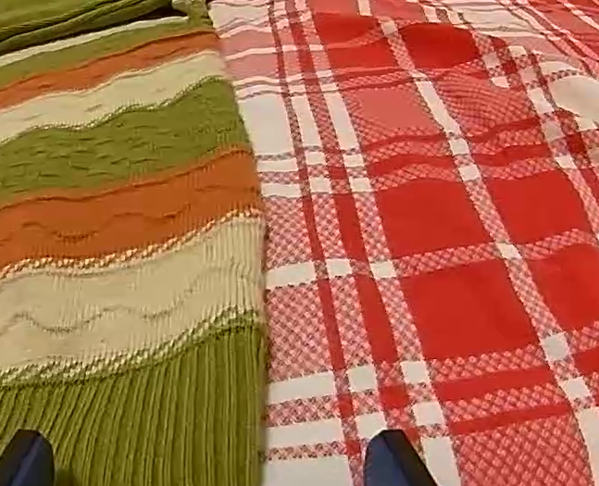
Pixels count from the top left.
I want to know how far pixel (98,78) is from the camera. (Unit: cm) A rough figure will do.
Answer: 26 cm.
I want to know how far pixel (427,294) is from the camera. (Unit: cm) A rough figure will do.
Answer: 15 cm.
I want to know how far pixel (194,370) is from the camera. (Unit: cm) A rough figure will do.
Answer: 14 cm.
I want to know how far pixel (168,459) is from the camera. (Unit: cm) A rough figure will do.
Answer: 12 cm.
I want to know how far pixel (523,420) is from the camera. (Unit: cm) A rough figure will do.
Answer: 12 cm.
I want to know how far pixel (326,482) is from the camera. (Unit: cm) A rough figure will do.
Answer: 12 cm.
